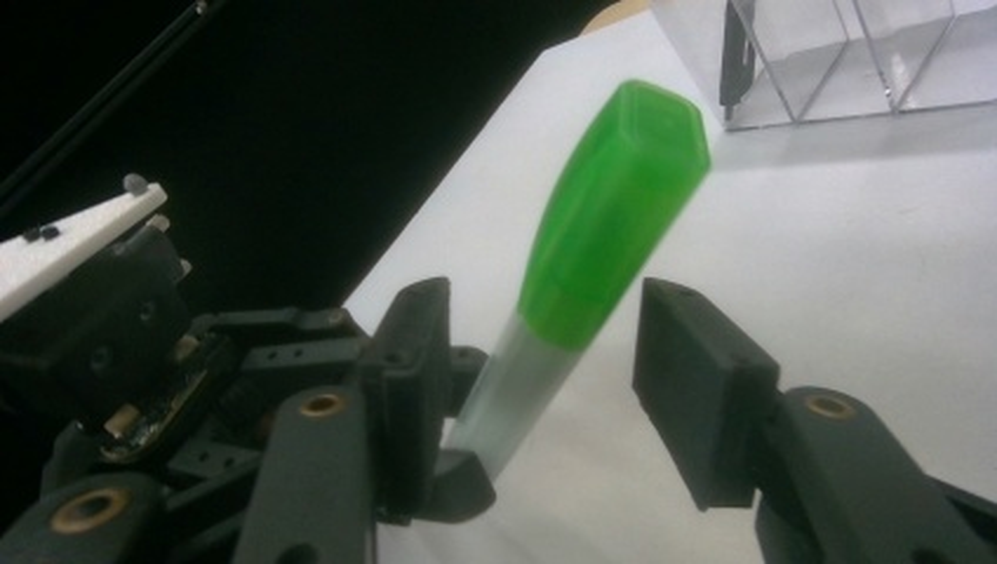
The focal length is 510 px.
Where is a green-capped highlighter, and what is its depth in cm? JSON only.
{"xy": [638, 163], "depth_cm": 6.6}
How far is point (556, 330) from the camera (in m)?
0.09
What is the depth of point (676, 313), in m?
0.08
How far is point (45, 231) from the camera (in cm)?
14.8
